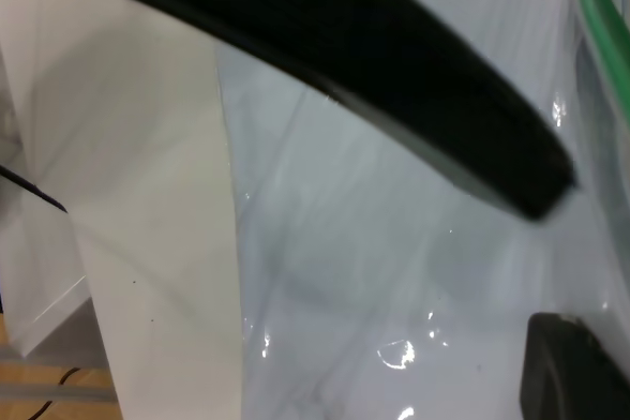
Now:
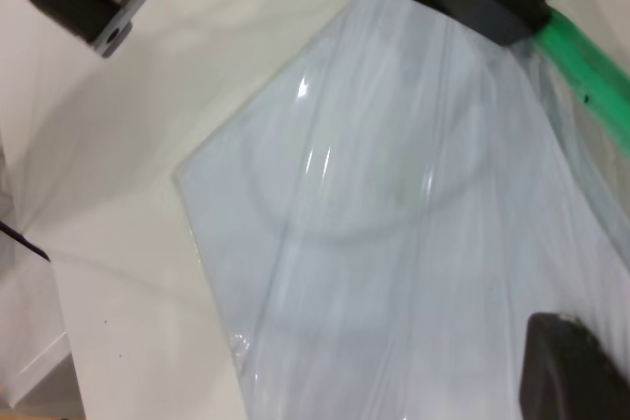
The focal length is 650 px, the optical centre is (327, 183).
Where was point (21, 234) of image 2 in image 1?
[35, 184]
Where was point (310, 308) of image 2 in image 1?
[375, 280]
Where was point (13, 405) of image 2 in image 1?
[25, 355]
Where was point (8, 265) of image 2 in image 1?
[14, 212]
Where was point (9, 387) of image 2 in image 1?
[20, 337]
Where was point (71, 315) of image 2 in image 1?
[92, 278]
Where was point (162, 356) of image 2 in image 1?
[198, 327]
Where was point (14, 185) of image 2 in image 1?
[22, 133]
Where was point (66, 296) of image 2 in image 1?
[86, 256]
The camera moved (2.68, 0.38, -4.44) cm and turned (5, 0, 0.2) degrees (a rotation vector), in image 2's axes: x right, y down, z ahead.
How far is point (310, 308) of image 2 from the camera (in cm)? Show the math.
In image 1: (375, 280)
Lens distortion: small
Corrected for the turn = (375, 280) rotated by (-5, 0, -0.2) degrees = (376, 339)
Parallax in x = 376 - 310 = 66 px
Pixels from centre = 376 - 327 = 49 px
Depth = (focal length * move right - pixels from centre * move ahead) / parallax = (650 * 2.68 - 49 * (-4.44)) / 66 = (1742 - (-217.56)) / 66 = 1959.56 / 66 = 29.7 cm
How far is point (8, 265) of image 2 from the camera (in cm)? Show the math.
In image 1: (14, 212)
Lens distortion: small
Corrected for the turn = (14, 212) rotated by (-5, 0, -0.2) degrees = (12, 270)
Parallax in y = 270 - 265 = 5 px, too small to triangulate
Depth by eye: about 107.0 cm
